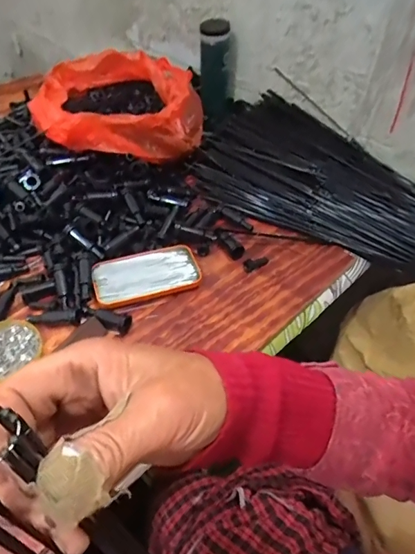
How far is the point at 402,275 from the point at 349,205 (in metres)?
0.145

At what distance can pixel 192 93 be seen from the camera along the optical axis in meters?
0.784

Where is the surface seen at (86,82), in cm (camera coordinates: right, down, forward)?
(-23.9, -38.4, 84.0)

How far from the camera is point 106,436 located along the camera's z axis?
0.170m

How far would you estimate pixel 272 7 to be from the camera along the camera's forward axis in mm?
795

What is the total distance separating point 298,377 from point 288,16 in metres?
0.744

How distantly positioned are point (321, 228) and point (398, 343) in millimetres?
225

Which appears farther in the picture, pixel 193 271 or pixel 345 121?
pixel 345 121

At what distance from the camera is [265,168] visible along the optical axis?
0.765 m

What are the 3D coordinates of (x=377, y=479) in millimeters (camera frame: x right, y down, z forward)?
(116, 138, 291)

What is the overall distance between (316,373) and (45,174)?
55.5 cm

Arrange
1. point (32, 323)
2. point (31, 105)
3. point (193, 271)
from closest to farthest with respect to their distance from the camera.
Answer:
point (32, 323) < point (193, 271) < point (31, 105)

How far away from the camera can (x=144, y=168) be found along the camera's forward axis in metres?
0.705

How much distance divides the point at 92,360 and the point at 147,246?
1.464 feet

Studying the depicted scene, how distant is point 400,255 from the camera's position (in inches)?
26.46

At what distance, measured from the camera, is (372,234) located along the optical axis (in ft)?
2.268

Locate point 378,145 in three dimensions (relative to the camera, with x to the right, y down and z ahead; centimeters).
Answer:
(32.3, -24.8, 80.3)

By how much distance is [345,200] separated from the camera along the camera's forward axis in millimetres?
732

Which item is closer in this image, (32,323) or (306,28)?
(32,323)

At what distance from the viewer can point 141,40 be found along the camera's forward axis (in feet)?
3.614

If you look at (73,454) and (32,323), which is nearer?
(73,454)

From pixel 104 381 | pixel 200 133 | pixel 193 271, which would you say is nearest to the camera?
pixel 104 381

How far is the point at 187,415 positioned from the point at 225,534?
1.490 ft
